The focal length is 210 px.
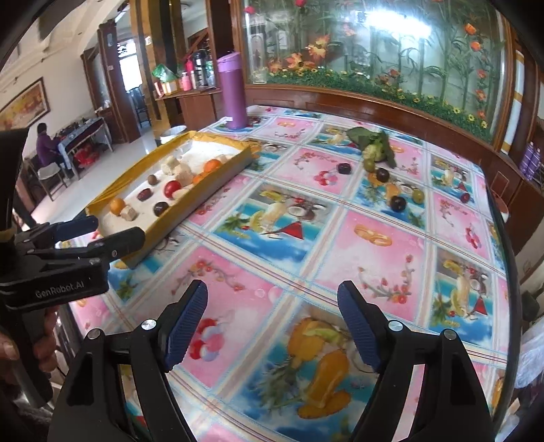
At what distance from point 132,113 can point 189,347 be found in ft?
13.52

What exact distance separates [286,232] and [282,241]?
1.5 centimetres

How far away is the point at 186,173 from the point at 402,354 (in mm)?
369

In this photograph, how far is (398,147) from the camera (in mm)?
402

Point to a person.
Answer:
[44, 143]

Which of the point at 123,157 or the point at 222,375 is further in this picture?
the point at 123,157

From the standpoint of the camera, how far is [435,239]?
0.765ft

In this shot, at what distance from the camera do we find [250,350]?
0.17 m

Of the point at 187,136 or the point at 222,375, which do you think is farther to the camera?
the point at 187,136

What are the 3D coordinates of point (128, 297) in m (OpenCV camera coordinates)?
(-0.173, 0.086, 0.201)

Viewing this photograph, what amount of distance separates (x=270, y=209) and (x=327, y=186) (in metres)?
0.10

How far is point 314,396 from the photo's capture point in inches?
5.15

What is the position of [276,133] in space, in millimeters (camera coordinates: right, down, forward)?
(16, -233, 487)

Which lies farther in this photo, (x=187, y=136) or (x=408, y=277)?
(x=187, y=136)

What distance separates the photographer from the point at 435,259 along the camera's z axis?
0.695ft

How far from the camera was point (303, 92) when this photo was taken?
1.12 metres

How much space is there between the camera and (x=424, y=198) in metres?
0.29

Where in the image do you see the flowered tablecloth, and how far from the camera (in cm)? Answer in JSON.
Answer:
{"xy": [374, 238], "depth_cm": 24.6}

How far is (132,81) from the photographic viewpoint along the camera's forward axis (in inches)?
111.28
